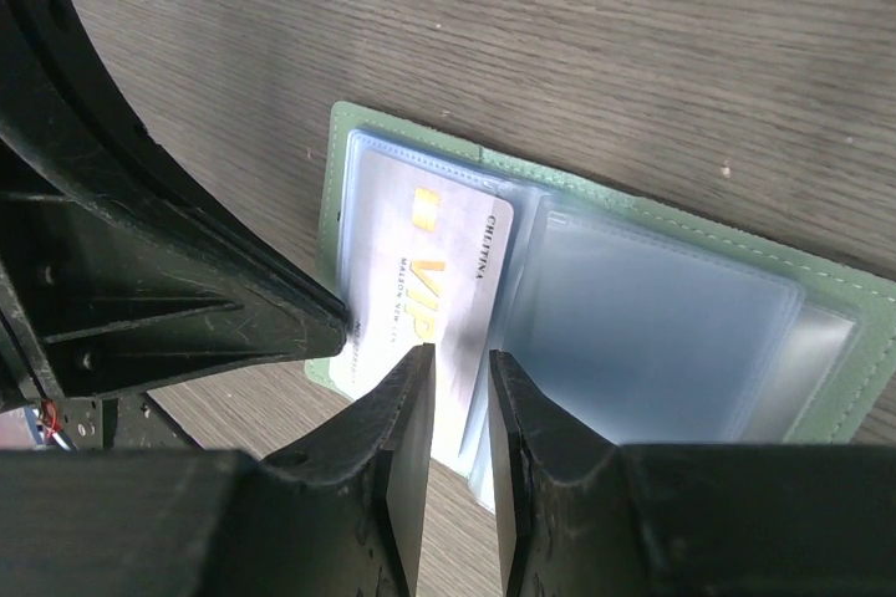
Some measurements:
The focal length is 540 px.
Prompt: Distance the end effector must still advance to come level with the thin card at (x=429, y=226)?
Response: 3.0 cm.

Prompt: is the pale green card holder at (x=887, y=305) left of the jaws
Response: Nope.

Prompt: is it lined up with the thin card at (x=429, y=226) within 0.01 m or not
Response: Nope.

